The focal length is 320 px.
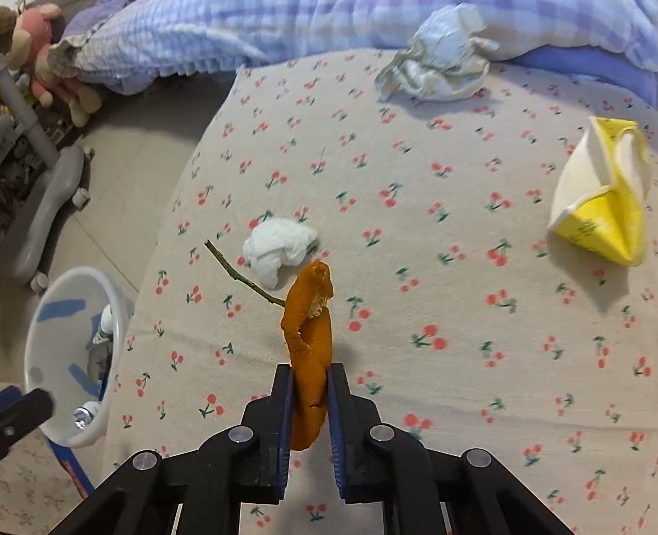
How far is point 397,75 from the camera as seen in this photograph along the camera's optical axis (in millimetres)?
203

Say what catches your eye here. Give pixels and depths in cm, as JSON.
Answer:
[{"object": "bin", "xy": [53, 343], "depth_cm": 26.5}, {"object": "orange peel", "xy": [309, 338], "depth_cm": 11.6}, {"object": "thin twig", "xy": [242, 279], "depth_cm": 19.0}]

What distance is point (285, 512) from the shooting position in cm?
12.7

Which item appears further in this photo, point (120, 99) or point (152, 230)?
point (120, 99)

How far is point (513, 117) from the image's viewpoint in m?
0.202

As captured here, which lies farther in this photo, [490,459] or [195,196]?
[195,196]

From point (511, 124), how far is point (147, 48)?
76.5 centimetres

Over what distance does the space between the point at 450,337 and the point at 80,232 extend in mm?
1047

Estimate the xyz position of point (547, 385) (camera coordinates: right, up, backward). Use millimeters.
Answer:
(116, -58, -128)

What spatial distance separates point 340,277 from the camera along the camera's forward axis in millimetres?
177

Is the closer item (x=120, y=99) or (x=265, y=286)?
(x=265, y=286)

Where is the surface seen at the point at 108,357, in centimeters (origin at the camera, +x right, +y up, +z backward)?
(-25.6, -10.1, -29.0)

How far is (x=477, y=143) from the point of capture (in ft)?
0.647

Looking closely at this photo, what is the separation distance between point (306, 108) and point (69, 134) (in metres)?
1.576

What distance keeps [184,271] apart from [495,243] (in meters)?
0.207

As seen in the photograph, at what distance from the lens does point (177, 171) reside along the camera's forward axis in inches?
29.04

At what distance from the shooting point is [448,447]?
0.419ft

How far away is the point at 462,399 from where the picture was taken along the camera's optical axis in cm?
13.6
